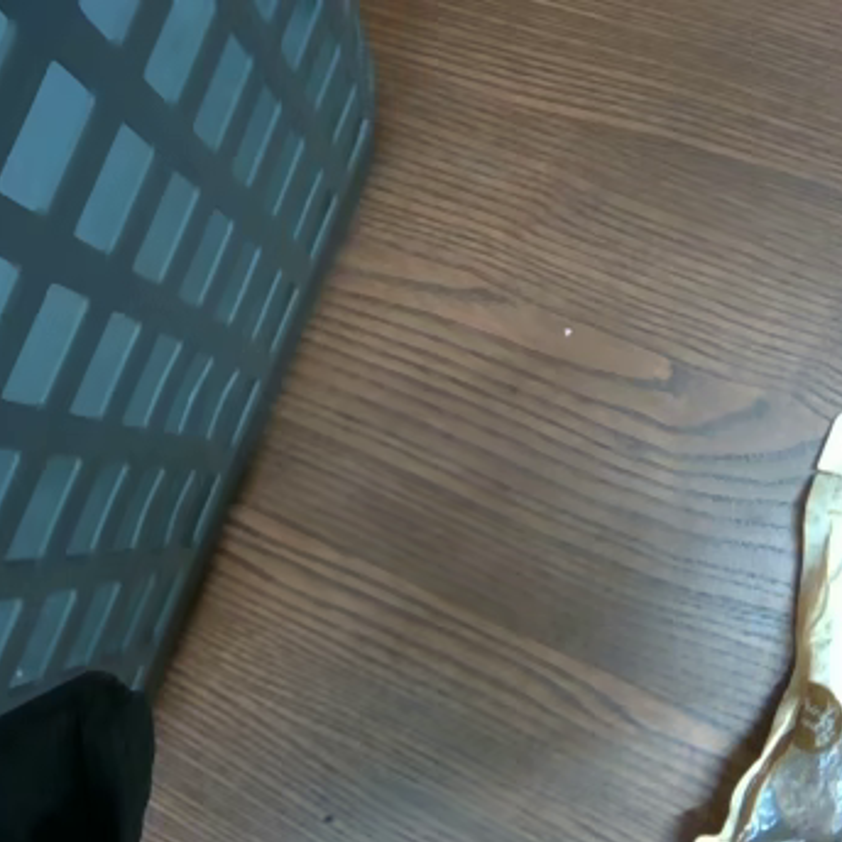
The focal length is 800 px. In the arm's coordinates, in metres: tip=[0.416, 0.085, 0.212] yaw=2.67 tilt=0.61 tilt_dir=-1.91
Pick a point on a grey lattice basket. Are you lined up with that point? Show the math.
Grey lattice basket: at (45, 175)
Going straight down, the gripper lands at: (568, 611)
Offset right in the picture ≈ -0.092 m
Offset up in the picture ≈ 0.091 m
Picture right, in the arm's axes = (cos(yaw), sin(yaw)) = (cos(2.67), sin(2.67)) = (-0.891, 0.454)
Picture up, in the arm's axes = (-sin(yaw), cos(yaw)) = (-0.454, -0.891)
Move = offset right · picture right + offset up · picture up = -0.092 · (-0.891, 0.454) + 0.091 · (-0.454, -0.891) = (0.041, -0.123) m
New position = tip + move = (0.416, 0.085) + (0.041, -0.123) = (0.457, -0.038) m
Length of the move = √(0.041² + (-0.123)²) = 0.130 m
Lined up (within 0.02 m)? 0.130 ≥ 0.02, so no
